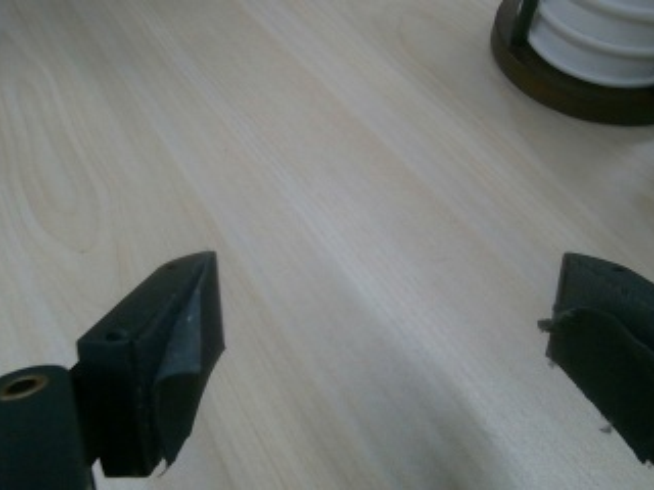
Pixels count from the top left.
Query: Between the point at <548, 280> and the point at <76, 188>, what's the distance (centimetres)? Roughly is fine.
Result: ~20 centimetres
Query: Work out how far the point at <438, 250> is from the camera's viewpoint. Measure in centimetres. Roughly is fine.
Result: ~17 centimetres
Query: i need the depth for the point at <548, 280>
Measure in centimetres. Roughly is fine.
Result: ~16 centimetres
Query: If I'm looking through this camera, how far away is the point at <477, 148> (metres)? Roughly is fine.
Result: ~0.19 metres
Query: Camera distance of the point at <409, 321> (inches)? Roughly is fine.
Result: ~6 inches
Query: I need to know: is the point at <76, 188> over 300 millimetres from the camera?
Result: no
